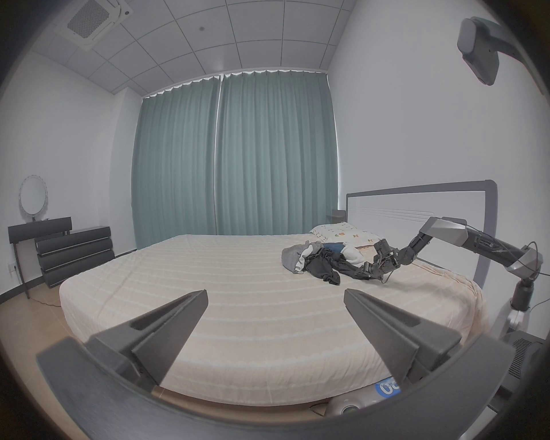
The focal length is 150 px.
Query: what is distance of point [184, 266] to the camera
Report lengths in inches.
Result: approximately 30.1 in
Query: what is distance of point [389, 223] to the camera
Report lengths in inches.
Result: approximately 37.1 in
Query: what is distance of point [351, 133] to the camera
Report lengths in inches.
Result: approximately 57.1 in
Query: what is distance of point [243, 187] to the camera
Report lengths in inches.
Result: approximately 77.1 in
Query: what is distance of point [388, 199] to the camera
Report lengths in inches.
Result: approximately 37.3 in
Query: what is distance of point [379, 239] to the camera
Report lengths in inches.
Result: approximately 41.0 in
